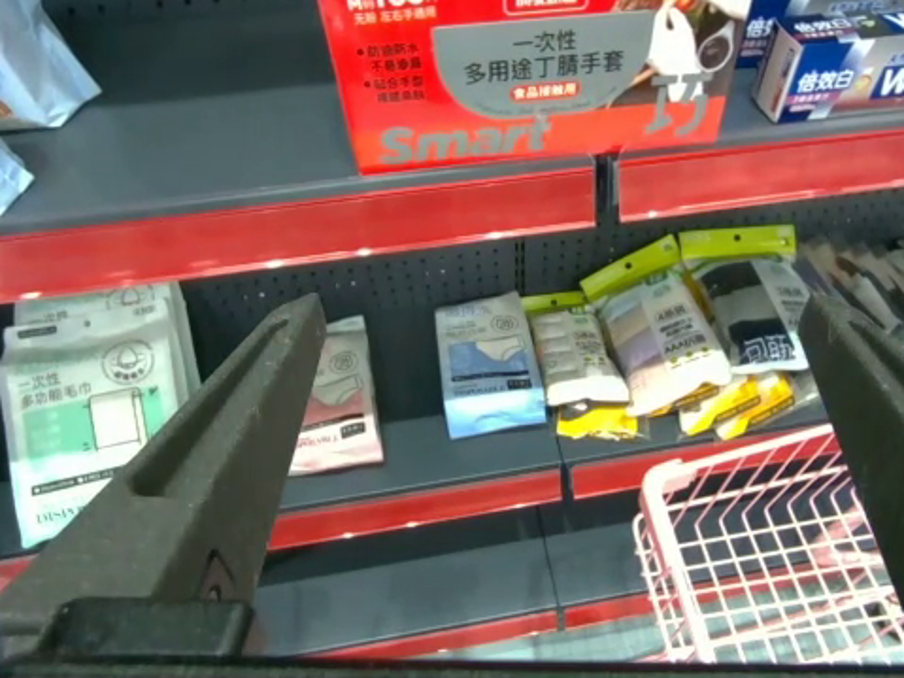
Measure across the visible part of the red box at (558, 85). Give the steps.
Physical size: about 22.4 cm
Edge pixels: (340, 85), (729, 85)
Size in the image = 729 - 340 = 389 px
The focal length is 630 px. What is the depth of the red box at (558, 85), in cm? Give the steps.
Distance = focal length * physical size / size in the image = 630 * 22.4 / 389 = 36.3 cm
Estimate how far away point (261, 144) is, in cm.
41.3
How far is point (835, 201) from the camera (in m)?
0.856
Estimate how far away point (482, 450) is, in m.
0.728
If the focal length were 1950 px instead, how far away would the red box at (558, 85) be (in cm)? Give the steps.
Distance = focal length * physical size / size in the image = 1950 * 22.4 / 389 = 112.3 cm
